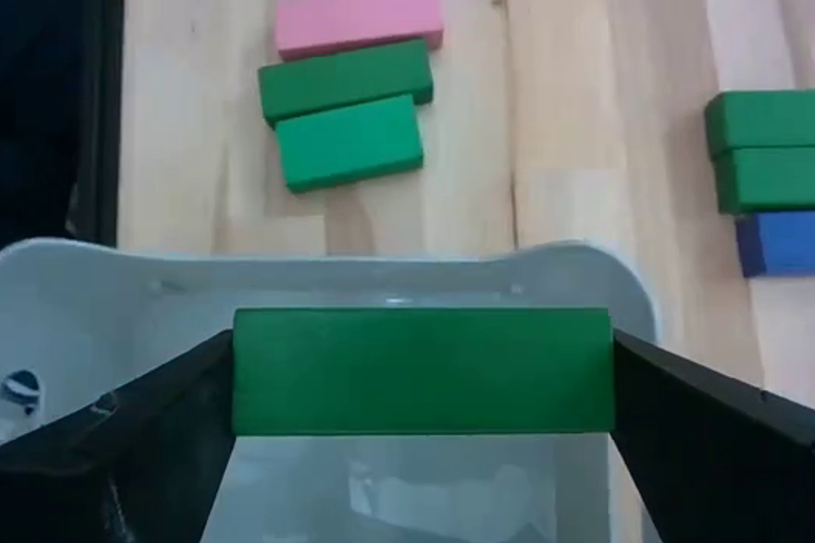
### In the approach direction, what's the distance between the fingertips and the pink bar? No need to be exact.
Approx. 15 cm

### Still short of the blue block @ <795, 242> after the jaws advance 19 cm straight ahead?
No

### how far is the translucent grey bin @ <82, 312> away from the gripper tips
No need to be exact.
Approx. 13 cm

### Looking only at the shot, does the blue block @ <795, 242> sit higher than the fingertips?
Yes

